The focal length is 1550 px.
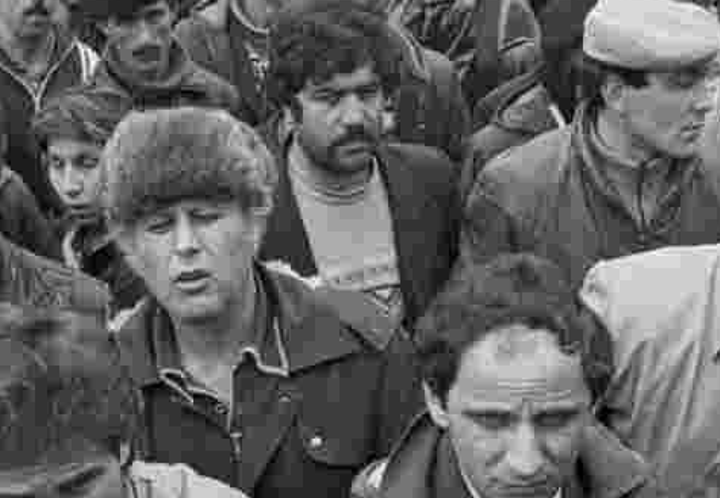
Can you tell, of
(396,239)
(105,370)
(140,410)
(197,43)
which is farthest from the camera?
(197,43)

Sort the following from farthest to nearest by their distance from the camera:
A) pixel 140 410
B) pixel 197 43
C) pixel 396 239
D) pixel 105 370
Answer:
1. pixel 197 43
2. pixel 396 239
3. pixel 140 410
4. pixel 105 370

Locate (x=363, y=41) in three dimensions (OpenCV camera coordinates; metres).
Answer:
(0.01, -0.55, 4.08)

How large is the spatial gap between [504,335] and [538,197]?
1.41m

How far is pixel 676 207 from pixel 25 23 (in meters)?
2.99

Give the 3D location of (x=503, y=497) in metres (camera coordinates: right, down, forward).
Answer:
(0.24, 0.42, 2.64)

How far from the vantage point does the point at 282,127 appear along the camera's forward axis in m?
4.39

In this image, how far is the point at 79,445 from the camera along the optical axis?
2.43 meters

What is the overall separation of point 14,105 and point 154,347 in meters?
2.79

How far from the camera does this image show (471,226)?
406 cm

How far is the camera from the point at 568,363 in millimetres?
2654

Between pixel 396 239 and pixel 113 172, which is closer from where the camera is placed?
pixel 113 172

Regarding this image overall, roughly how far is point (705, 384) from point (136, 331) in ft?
3.80

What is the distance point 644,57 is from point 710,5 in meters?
3.52

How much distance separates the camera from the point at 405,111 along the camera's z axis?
5.40m

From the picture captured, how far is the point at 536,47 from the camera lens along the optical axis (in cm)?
640

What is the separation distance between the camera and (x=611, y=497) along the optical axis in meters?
2.68

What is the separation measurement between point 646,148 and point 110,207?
143cm

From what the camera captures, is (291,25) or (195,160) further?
(291,25)

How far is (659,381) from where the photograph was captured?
3.05 meters

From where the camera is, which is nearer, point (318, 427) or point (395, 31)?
point (318, 427)

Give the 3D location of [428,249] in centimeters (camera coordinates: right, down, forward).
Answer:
(18, 0, 412)

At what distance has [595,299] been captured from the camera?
3146mm
